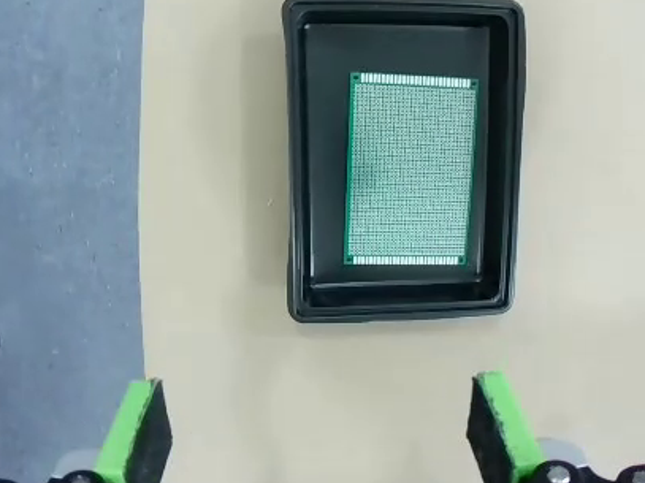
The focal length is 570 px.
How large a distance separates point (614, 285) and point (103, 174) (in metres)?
1.101

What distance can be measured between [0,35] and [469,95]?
1.201 m

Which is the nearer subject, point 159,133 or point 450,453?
point 159,133

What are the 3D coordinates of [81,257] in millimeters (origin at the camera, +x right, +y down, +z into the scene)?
(-563, 41, 1256)

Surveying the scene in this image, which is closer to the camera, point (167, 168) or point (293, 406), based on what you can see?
point (167, 168)

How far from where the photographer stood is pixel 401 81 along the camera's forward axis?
13.08 inches

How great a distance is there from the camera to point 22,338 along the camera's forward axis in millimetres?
1311

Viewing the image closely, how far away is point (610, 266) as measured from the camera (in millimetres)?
373

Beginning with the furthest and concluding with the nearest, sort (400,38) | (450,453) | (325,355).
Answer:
(450,453)
(325,355)
(400,38)

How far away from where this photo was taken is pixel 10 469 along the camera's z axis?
56.49 inches

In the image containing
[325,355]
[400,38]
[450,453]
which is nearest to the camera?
[400,38]

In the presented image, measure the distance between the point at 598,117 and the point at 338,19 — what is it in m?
0.184

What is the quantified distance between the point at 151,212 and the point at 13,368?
4.148 ft

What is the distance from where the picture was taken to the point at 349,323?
1.231ft

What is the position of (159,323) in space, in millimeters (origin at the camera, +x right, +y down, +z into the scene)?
(-109, 56, 371)

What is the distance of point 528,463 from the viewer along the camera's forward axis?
10.8 centimetres

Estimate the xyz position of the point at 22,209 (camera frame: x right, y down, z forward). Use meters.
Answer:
(-0.708, -0.068, 1.221)

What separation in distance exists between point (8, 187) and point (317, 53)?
1151mm

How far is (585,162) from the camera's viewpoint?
352 millimetres

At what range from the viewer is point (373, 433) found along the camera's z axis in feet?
1.310

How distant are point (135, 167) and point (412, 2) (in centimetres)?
102.3

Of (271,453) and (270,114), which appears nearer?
(270,114)

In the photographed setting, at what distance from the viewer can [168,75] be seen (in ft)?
1.077
